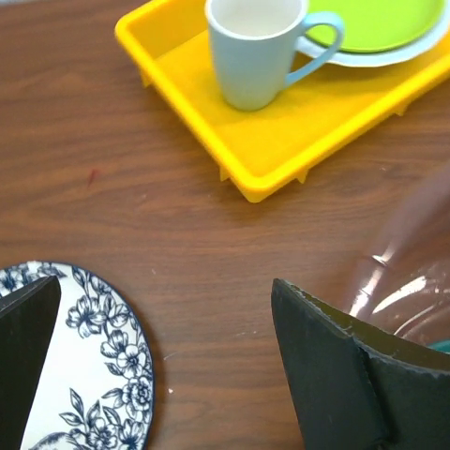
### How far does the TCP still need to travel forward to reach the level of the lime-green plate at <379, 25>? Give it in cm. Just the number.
31.4

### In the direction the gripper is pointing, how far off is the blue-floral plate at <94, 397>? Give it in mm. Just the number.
14

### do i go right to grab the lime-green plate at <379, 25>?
yes

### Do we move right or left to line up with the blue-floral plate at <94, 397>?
left

